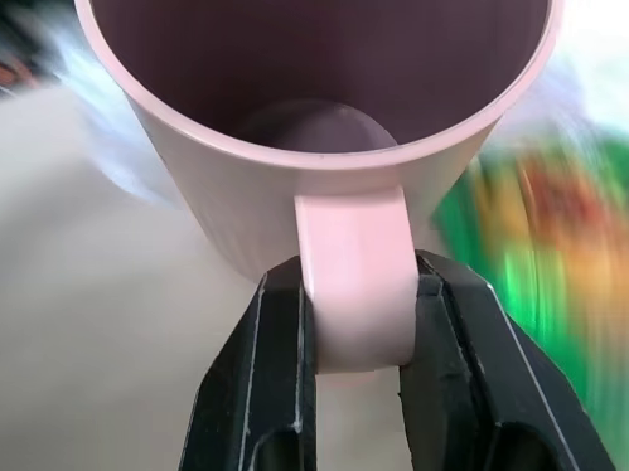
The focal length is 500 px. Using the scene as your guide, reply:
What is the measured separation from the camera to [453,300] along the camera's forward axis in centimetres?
7.1

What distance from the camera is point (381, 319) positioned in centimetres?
7.4

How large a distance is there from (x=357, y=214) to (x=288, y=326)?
0.82 inches

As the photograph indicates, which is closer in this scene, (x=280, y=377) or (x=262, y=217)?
(x=280, y=377)

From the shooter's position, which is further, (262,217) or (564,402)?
(262,217)

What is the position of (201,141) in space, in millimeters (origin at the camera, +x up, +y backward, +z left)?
(13, -69, 16)

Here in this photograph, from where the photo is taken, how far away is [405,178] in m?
0.076

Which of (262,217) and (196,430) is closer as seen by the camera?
(196,430)

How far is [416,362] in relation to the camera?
7.4cm

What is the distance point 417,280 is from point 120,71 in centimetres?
5.4

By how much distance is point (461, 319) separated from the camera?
6.7cm

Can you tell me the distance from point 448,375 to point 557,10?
0.060 m

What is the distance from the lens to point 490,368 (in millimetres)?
61

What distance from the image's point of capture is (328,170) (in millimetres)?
69

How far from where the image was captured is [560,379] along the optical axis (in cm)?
6.2

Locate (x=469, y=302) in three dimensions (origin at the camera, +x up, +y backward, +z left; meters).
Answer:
(-0.010, -0.071, -0.022)

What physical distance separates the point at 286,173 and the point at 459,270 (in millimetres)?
34

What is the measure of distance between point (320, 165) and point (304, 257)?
1.5 cm

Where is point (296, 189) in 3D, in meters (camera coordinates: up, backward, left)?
(0.007, -0.075, 0.003)

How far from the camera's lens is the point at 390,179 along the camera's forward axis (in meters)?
0.074
